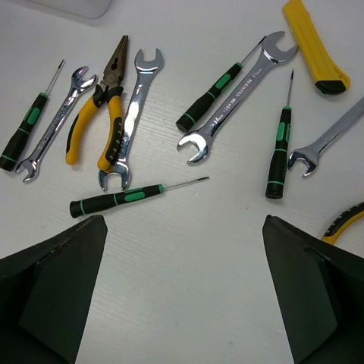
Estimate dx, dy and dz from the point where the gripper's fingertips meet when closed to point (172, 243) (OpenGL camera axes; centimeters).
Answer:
(-1.0, -4.2, -15.2)

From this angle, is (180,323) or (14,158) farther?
(14,158)

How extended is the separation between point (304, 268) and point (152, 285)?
0.223 meters

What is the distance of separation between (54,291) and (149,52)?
1.025 ft

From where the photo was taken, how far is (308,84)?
319 mm

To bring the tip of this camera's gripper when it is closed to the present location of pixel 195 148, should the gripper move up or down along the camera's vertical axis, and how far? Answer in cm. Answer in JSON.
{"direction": "up", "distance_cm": 5.6}

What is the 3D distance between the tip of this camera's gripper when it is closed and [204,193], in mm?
161

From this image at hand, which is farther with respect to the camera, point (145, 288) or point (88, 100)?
point (88, 100)

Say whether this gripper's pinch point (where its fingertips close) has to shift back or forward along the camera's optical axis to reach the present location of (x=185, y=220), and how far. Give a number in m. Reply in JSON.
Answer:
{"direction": "forward", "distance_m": 0.155}

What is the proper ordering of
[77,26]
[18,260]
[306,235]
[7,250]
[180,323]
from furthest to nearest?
[77,26] → [7,250] → [180,323] → [306,235] → [18,260]

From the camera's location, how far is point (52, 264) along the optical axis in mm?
92

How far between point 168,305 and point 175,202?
0.100 metres

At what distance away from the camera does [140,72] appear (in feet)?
1.109

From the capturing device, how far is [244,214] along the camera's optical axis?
0.983ft

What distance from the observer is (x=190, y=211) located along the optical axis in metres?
0.305

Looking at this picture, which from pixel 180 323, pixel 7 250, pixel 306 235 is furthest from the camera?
pixel 7 250

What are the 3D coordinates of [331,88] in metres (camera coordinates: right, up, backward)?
(0.153, 0.096, -0.302)

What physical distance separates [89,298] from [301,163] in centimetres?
24.9

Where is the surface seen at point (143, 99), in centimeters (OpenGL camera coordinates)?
(-4.3, 9.2, -33.2)

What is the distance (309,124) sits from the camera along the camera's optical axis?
1.019ft

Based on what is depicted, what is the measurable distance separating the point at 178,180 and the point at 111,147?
0.253ft

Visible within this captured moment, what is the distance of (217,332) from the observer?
281 millimetres

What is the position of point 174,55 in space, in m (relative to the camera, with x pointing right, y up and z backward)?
(-0.008, 0.146, -0.342)

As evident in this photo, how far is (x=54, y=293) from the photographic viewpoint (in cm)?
9.3

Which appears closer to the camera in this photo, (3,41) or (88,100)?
(88,100)

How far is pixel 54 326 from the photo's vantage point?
0.093 m

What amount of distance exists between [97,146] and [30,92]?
0.111m
